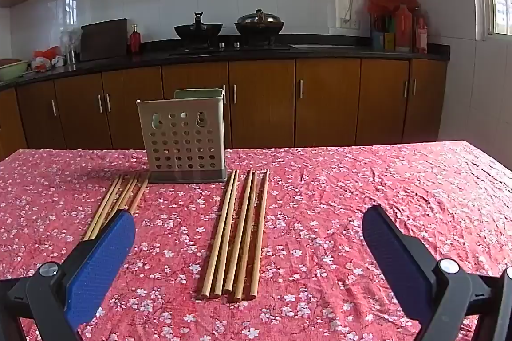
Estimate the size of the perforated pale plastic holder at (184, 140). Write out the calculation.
True size ≈ 15.4 cm
Edges: (179, 90), (183, 182)
Apparent size = √((183 - 179)² + (182 - 90)²) = 92 px
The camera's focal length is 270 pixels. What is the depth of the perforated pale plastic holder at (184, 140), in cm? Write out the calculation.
Depth = focal length × true size / apparent size = 270 × 15.4 / 92 = 45.2 cm
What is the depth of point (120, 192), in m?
0.410
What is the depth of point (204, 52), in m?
1.544
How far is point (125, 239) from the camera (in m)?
0.096
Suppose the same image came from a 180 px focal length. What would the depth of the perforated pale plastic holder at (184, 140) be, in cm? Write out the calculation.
Depth = focal length × true size / apparent size = 180 × 15.4 / 92 = 30.1 cm
